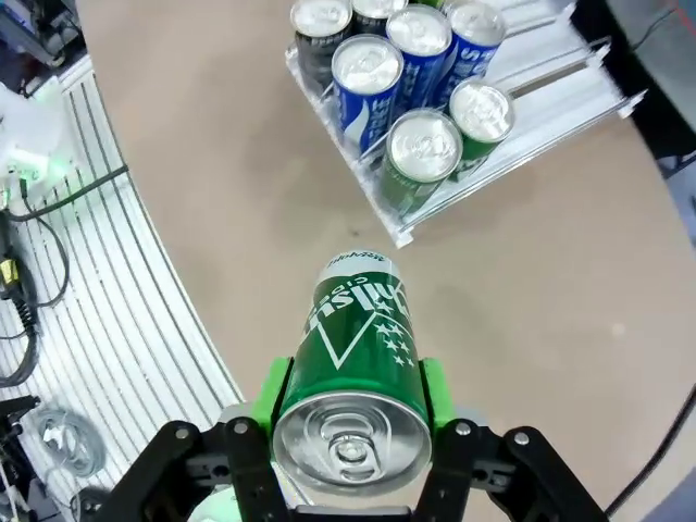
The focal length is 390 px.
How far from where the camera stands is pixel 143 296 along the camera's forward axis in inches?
20.91

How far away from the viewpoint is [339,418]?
10.3 centimetres

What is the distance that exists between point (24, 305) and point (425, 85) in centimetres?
68.6

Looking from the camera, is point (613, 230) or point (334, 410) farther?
point (613, 230)

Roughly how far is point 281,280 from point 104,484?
517 mm

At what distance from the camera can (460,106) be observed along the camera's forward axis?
0.258 meters

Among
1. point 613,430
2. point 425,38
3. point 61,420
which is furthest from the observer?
point 61,420

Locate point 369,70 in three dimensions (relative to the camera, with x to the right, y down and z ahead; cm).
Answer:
(1.6, -14.5, 26.0)

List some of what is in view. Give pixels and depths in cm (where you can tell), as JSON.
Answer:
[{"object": "dispenser", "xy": [521, 122]}, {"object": "held can", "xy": [355, 359], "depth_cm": 11.2}]

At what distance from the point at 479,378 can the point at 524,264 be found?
13.2 centimetres

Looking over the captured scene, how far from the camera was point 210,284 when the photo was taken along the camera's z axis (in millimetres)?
395

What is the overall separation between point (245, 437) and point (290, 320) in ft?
0.973

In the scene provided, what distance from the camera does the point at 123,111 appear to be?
0.408 meters

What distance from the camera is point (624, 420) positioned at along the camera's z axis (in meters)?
0.383

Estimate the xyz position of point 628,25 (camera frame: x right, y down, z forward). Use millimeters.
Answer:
(408, -354, 378)

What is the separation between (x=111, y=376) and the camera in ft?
1.712

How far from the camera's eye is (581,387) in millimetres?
385

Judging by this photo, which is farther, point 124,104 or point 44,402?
point 44,402
